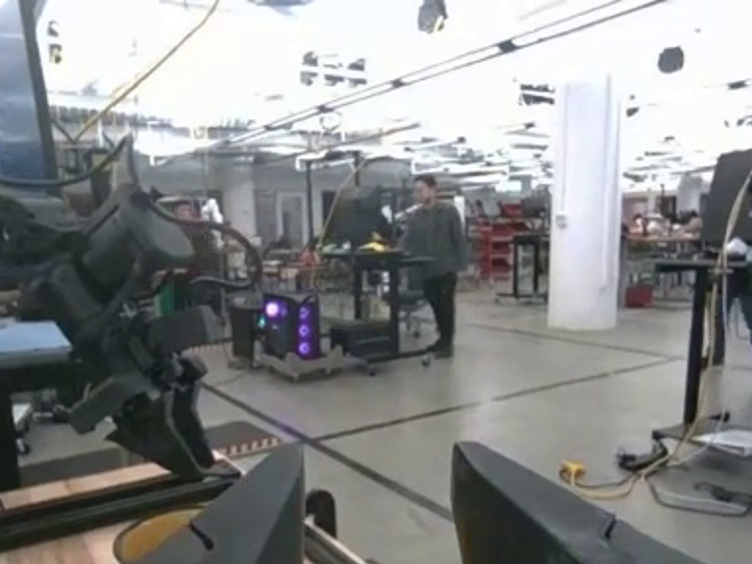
Q: Could you tell me the width of the white column at (582, 192) (m)? No need to be exact. Digits only.
A: 0.6
Q: Along whichever side is longest, how long is the white column at (582, 192) (m)? No need to be exact. Digits only.
A: 2.2
Q: Tell me how far into the scene the white column at (582, 192) sits, measured from the camera. Use m. No need to be exact. Digits only.
A: 5.8
